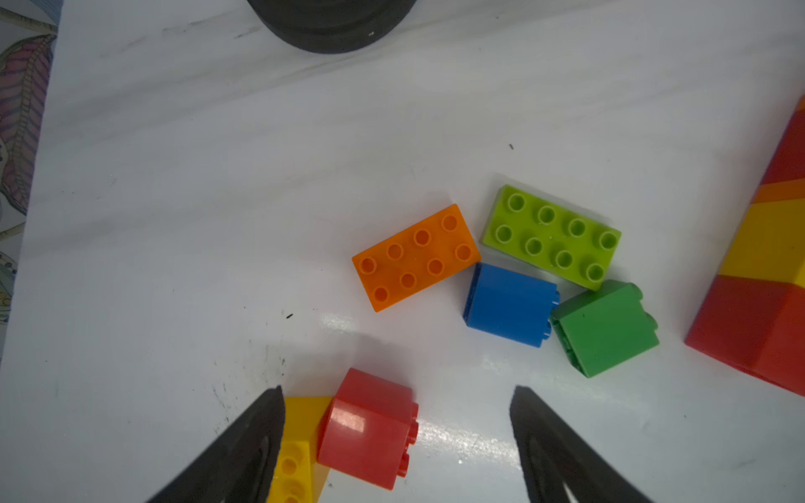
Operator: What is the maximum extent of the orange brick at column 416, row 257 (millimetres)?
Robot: 62 millimetres
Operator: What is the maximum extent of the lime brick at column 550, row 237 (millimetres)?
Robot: 64 millimetres
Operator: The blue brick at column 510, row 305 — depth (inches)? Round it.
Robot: 6 inches
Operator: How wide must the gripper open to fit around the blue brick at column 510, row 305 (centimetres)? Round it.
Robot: 4 centimetres
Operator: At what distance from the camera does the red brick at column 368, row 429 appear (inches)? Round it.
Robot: 5 inches
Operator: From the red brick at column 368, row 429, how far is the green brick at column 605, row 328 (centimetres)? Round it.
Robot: 12 centimetres
